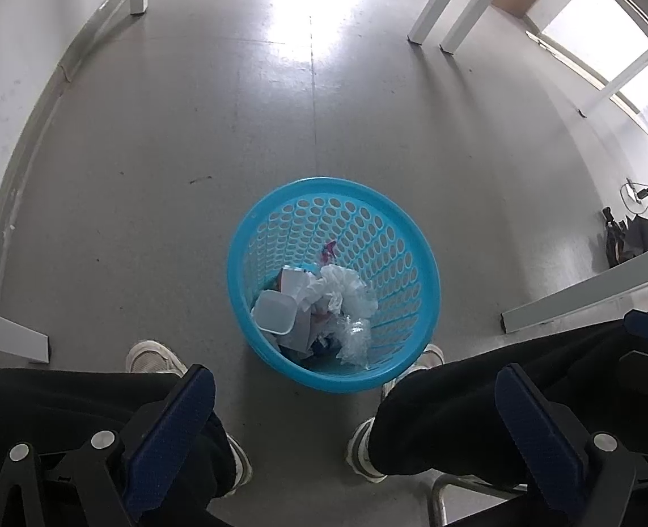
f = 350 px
Input: Estimate the distance between the camera and the spot at pixel (206, 54). Answer in mm.
Output: 803 millimetres
Input: The spot at pixel (275, 102) to the spot at pixel (206, 54), how far (mm)?
Output: 278 millimetres
Input: which one is more distant the spot at pixel (188, 290) or the spot at pixel (275, 102)
Output: the spot at pixel (275, 102)
Input: Range to the spot at pixel (449, 372) (mm)?
Output: 422 millimetres
Input: Where along the depth axis is the spot at pixel (155, 285), counting from the camera (mm)?
Output: 571 millimetres
Input: Let me check the distance from the spot at pixel (155, 285) to the spot at pixel (188, 290). Answer in mm.
Output: 64 millimetres
